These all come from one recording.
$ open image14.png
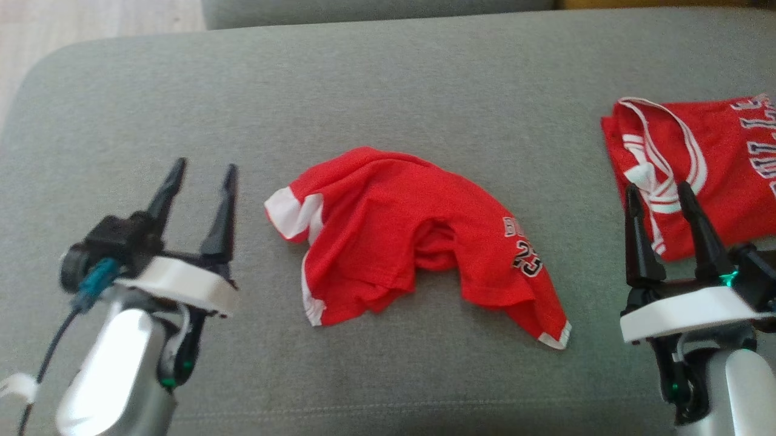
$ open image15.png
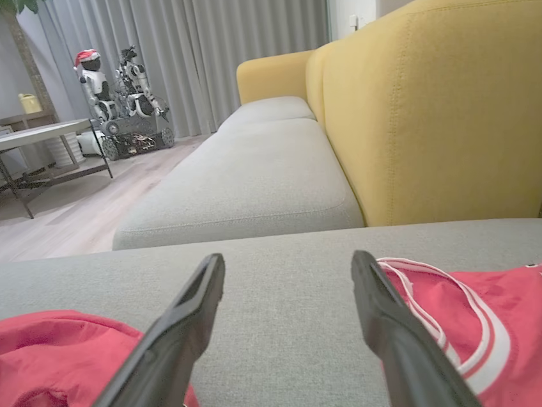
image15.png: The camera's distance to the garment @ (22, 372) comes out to 21.2 cm.
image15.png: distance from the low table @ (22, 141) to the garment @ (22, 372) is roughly 219.4 cm
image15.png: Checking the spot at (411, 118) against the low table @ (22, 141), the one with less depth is the spot at (411, 118).
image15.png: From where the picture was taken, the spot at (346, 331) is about 27.2 cm away.
